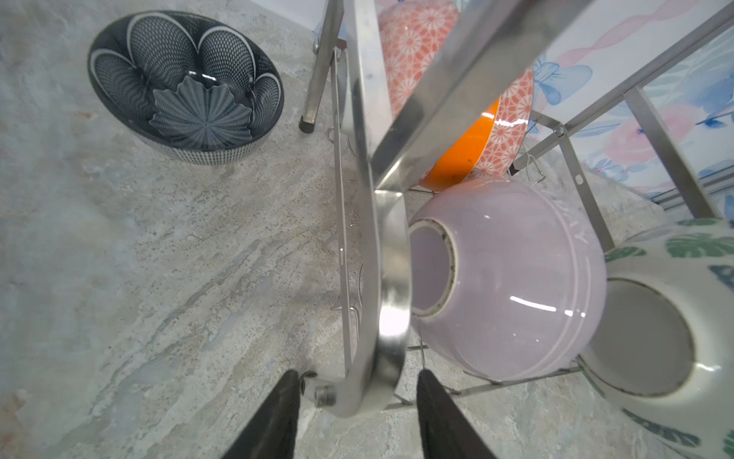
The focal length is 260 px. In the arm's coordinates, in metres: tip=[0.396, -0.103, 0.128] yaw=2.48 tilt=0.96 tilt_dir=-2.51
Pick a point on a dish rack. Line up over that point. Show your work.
Dish rack: pixel (387, 278)
Where the gripper would land: (359, 384)
Offset right in the image ≈ -0.004 m
Offset up in the image ≈ 0.027 m
Image right, in the arm's axes = (cos(yaw), sin(yaw)) = (cos(2.48), sin(2.48)) = (-0.789, 0.614)
Image up, in the arm's axes = (-sin(yaw), cos(yaw)) = (-0.614, -0.789)
Move = offset right · image right + offset up · image up = -0.004 · (-0.789, 0.614) + 0.027 · (-0.614, -0.789) = (-0.013, -0.024) m
Goal = tip + move = (0.396, -0.103) + (-0.013, -0.024) = (0.383, -0.127) m
Length of the move = √((-0.013)² + (-0.024)²) = 0.027 m
Lined up to begin with (within 0.02 m)? 0.027 ≥ 0.02, so no
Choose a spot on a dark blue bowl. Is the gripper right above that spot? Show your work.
Dark blue bowl: pixel (186, 87)
Where the gripper would land: (359, 384)
Offset right in the image ≈ -0.119 m
Offset up in the image ≈ 0.202 m
Image right, in the arm's axes = (cos(yaw), sin(yaw)) = (cos(2.48), sin(2.48)) = (-0.789, 0.614)
Image up, in the arm's axes = (-sin(yaw), cos(yaw)) = (-0.614, -0.789)
Move = offset right · image right + offset up · image up = -0.119 · (-0.789, 0.614) + 0.202 · (-0.614, -0.789) = (-0.030, -0.232) m
Goal = tip + move = (0.396, -0.103) + (-0.030, -0.232) = (0.366, -0.335) m
Length of the move = √((-0.030)² + (-0.232)²) = 0.234 m
Lined up (within 0.02 m)? 0.234 ≥ 0.02, so no
